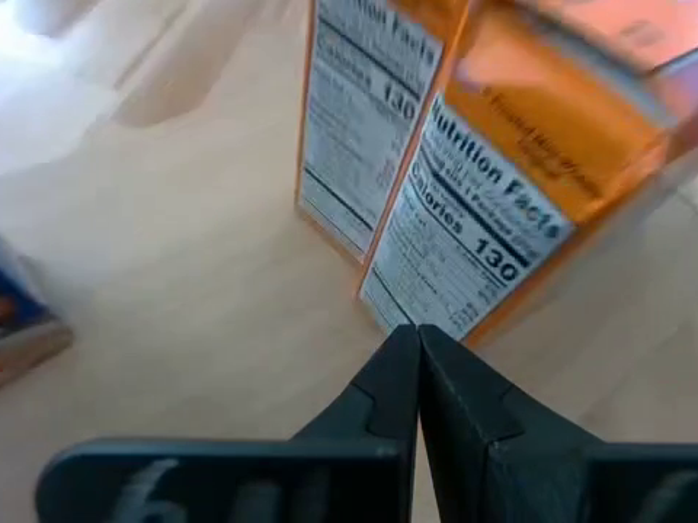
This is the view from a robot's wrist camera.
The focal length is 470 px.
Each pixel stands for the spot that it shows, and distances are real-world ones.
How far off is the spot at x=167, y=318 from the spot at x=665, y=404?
Looks like 24.6 centimetres.

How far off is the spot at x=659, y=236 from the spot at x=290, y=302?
Looks like 23.1 centimetres.

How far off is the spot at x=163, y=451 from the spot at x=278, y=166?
Looks like 23.9 centimetres.

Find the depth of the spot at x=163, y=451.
That's 3.5 centimetres.

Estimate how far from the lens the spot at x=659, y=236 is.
Looks like 28.1 centimetres.

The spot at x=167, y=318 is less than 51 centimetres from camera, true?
Yes.

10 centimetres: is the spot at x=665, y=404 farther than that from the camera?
Yes.

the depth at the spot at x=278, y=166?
It's about 26.3 centimetres away.

